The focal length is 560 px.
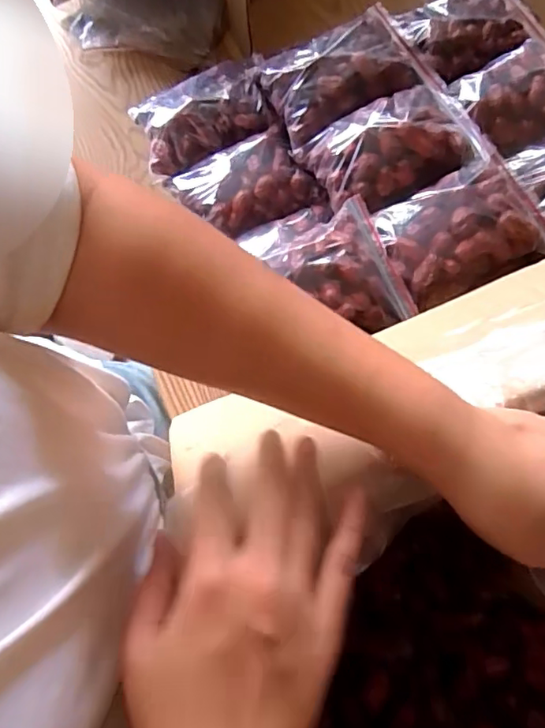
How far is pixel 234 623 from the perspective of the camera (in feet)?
0.862

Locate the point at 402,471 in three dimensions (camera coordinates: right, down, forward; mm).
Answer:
(75, 56, 331)

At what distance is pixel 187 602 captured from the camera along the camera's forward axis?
0.882 feet

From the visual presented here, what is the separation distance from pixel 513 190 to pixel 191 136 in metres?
0.338

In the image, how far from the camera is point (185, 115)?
0.581m

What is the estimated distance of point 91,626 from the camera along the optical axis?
283 millimetres

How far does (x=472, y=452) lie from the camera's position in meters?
0.277

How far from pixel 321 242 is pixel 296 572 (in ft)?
0.962

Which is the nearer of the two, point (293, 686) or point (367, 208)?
point (293, 686)

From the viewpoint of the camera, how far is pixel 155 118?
0.601 m

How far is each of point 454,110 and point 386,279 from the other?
0.206 meters

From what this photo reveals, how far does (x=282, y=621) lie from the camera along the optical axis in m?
0.265

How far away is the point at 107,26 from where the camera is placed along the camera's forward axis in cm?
72.9

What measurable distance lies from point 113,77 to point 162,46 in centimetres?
8.0

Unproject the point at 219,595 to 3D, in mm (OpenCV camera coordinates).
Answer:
(-21, 94, 264)

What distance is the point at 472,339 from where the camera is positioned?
14.92 inches

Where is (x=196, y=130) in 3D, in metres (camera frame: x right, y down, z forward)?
(-0.081, -0.259, 0.581)

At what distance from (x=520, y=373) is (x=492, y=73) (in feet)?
1.206

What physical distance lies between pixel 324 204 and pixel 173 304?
1.104ft
